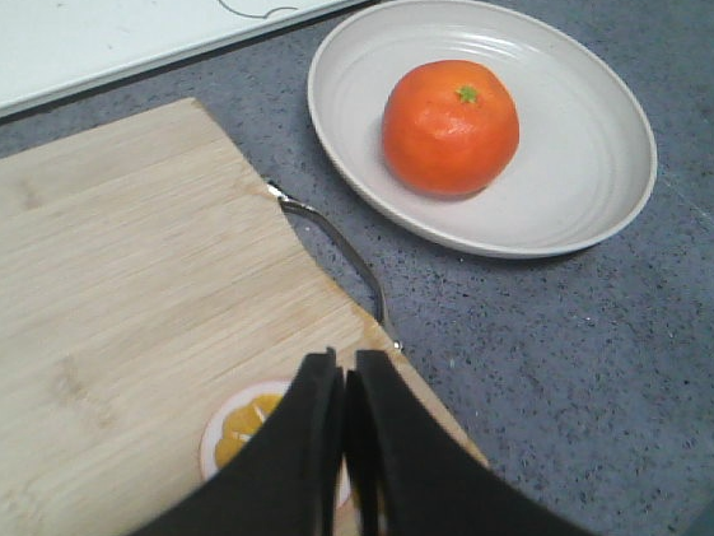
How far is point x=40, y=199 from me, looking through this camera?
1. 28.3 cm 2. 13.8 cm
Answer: 1
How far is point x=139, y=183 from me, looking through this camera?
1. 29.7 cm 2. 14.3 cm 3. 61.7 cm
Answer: 1
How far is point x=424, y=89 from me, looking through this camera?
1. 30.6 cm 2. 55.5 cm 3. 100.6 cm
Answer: 1
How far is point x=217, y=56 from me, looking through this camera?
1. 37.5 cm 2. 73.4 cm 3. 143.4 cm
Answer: 1
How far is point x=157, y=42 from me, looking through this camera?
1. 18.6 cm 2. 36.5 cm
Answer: 2
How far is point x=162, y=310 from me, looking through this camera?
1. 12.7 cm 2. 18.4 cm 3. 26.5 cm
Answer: 3
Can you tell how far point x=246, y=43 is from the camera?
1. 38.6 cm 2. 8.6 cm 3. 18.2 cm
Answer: 1
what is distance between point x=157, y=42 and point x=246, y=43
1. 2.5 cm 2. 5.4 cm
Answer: 2
